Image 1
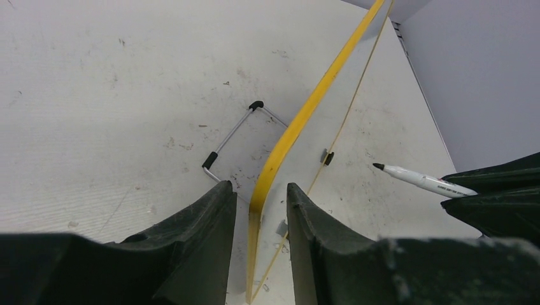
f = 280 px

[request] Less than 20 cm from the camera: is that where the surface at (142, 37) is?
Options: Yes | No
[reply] No
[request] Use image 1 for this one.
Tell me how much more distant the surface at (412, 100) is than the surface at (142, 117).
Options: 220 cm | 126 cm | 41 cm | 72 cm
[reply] 41 cm
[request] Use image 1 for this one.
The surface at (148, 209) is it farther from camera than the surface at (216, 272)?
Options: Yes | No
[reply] Yes
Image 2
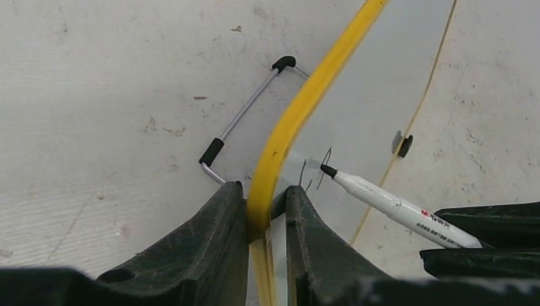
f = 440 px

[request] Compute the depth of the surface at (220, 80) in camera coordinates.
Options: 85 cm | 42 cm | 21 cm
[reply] 42 cm
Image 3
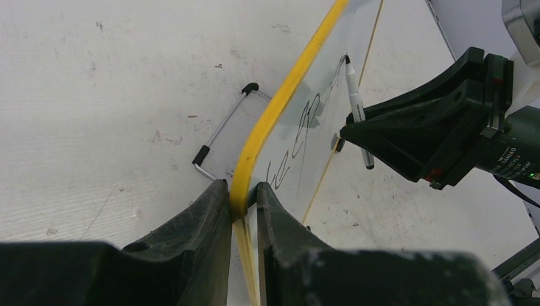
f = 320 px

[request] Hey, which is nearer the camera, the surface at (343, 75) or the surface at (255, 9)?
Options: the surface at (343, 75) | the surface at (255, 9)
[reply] the surface at (343, 75)
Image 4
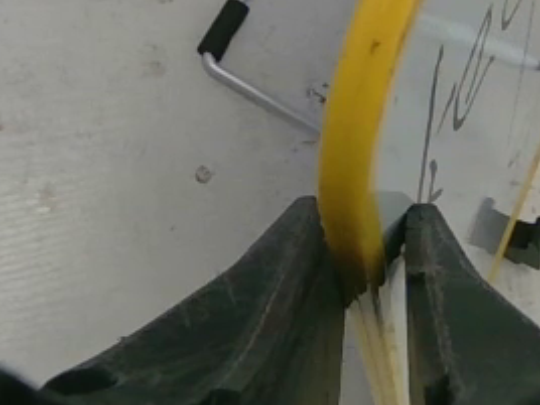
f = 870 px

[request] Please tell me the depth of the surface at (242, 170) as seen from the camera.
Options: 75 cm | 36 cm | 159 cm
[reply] 36 cm
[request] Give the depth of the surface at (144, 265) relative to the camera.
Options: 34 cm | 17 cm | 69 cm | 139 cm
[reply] 34 cm
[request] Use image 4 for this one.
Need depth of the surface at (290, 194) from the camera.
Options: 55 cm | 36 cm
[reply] 36 cm
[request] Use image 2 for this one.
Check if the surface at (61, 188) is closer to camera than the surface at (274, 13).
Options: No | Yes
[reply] Yes
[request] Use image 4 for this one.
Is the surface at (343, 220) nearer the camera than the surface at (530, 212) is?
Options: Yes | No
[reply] Yes
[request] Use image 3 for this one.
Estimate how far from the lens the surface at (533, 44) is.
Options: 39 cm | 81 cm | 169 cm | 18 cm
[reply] 18 cm
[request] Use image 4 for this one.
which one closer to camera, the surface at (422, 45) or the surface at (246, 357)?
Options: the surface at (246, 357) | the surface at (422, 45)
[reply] the surface at (246, 357)
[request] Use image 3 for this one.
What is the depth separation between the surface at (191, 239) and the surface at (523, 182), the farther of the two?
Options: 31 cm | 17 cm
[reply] 17 cm
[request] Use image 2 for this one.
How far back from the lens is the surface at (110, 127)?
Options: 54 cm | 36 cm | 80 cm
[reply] 36 cm
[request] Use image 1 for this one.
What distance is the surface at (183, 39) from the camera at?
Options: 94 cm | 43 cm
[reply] 43 cm
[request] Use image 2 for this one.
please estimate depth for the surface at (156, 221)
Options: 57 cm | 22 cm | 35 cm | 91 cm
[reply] 35 cm
